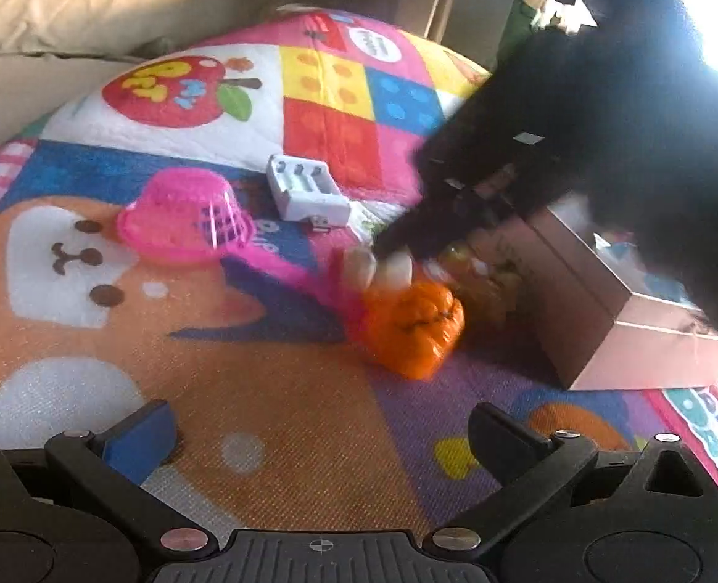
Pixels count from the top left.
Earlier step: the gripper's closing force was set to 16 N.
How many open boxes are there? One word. One
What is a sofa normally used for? Sitting and relaxing
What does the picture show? A black gripper is over a colourful patterned cloth holding a pink plastic strainer-like item, a small white device, an orange object and an open pink box.
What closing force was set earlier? The closing force was set to 16 N.
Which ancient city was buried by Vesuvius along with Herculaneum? Pompeii was buried by the eruption of Vesuvius in AD 79.
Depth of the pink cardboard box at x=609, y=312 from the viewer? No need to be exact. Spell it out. twenty-two centimetres
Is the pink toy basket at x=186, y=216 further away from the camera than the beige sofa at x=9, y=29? no
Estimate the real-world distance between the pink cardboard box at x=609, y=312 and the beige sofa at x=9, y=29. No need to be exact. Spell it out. one hundred thirty-six centimetres
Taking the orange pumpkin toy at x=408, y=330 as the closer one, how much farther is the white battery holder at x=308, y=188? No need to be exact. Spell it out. twelve centimetres
